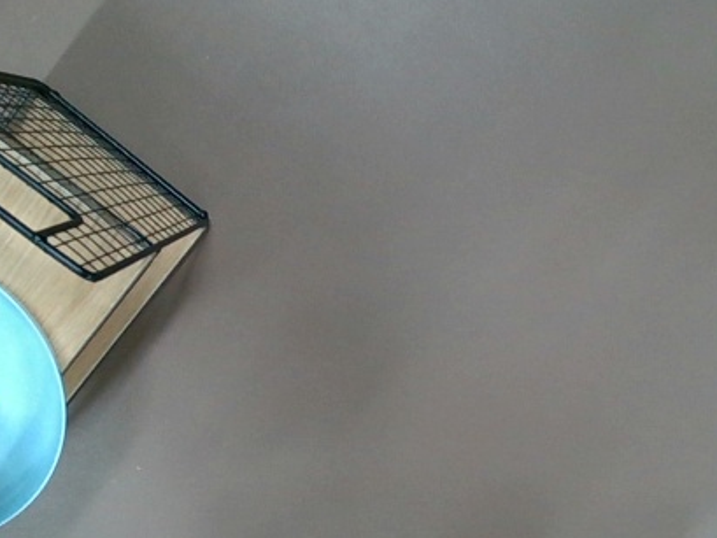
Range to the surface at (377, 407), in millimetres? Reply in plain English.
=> The camera is separated from the surface at (377, 407) by 579 mm.
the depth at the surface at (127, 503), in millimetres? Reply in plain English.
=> Relative to the camera, the surface at (127, 503) sits at a depth of 597 mm.
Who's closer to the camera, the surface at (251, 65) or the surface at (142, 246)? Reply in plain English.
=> For the surface at (251, 65) versus the surface at (142, 246), closer to the camera is the surface at (142, 246).
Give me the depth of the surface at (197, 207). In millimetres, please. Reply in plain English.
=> In camera coordinates, the surface at (197, 207) has a depth of 545 mm.
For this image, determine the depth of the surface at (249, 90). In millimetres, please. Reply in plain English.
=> The surface at (249, 90) has a depth from the camera of 532 mm.
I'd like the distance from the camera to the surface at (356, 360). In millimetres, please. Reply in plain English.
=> The distance between the lens and the surface at (356, 360) is 571 mm.
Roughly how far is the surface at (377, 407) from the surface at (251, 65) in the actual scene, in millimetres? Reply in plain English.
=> A string stretched from the surface at (377, 407) to the surface at (251, 65) would measure 292 mm.
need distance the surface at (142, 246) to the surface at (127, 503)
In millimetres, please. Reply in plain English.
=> The Euclidean distance from the surface at (142, 246) to the surface at (127, 503) measures 309 mm.
